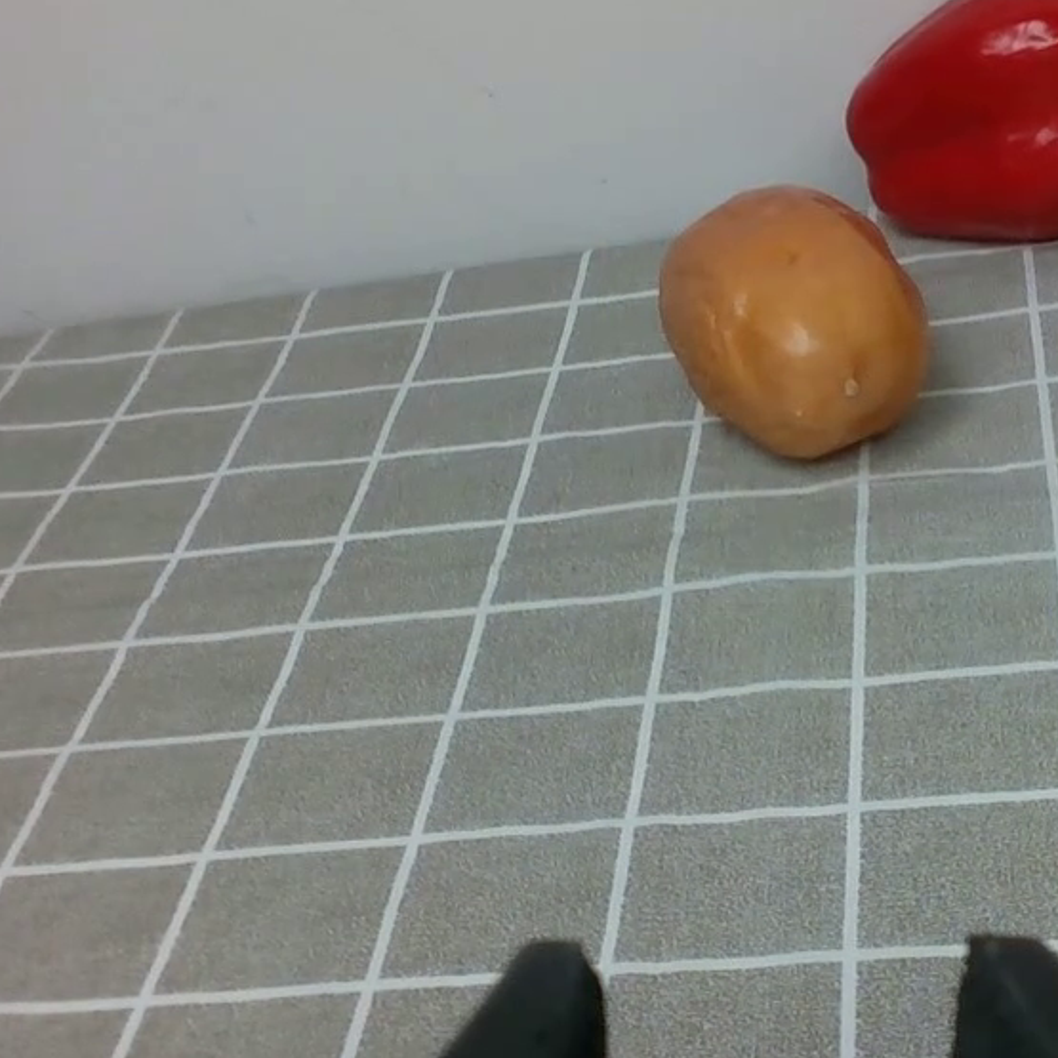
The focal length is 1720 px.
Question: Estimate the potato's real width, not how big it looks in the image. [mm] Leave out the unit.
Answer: 60

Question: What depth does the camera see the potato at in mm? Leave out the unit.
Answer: 409

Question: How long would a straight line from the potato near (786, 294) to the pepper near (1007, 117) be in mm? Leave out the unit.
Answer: 112

